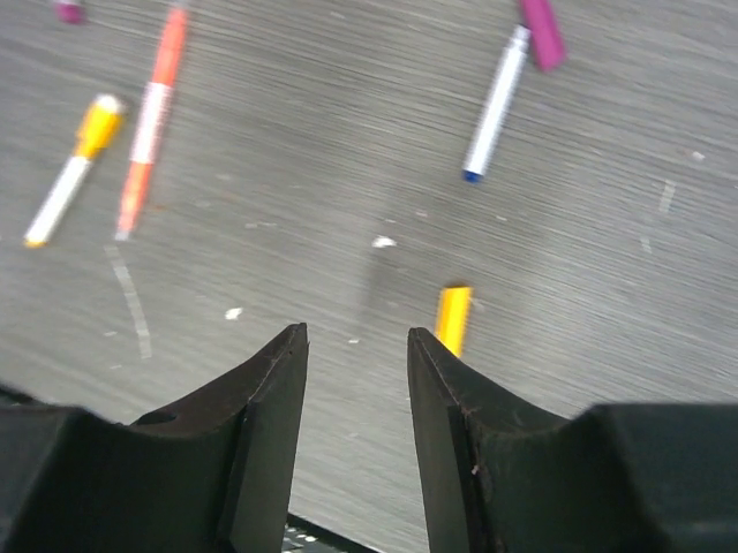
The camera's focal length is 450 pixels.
(1) If you sort the magenta cap near column 549, row 48 and the yellow cap near column 104, row 118 by x ascending, which is at index 0, the magenta cap near column 549, row 48 or the yellow cap near column 104, row 118?
Solution: The yellow cap.
(2) Suppose a toss meant for the magenta cap near column 549, row 48 hit the yellow cap near column 104, row 118 instead. Did it go wide to the left or right of the target, as seen by the camera?
Solution: Left.
